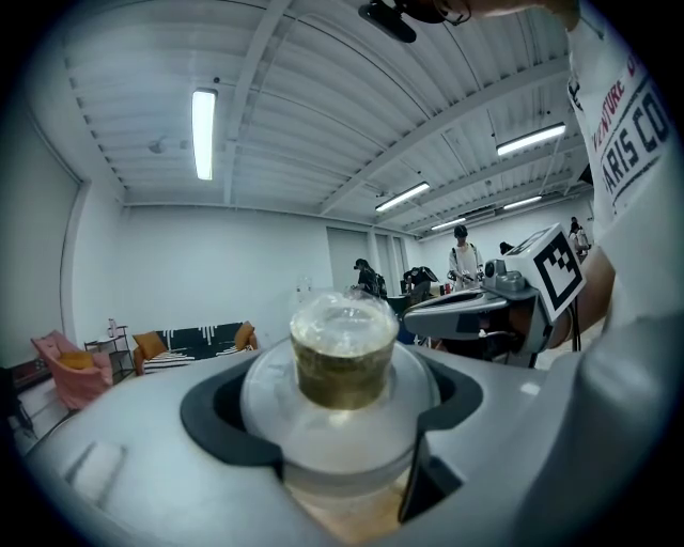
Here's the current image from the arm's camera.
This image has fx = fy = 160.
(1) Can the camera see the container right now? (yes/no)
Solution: yes
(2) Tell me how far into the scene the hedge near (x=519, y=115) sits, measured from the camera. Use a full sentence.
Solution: This photo doesn't show any hedge.
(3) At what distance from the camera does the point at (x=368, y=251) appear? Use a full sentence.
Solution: Looking through the camera, the point at (x=368, y=251) is about 16.1 ft away.
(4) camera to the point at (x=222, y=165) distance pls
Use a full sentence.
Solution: The point at (x=222, y=165) sits 5.8 ft from the camera.
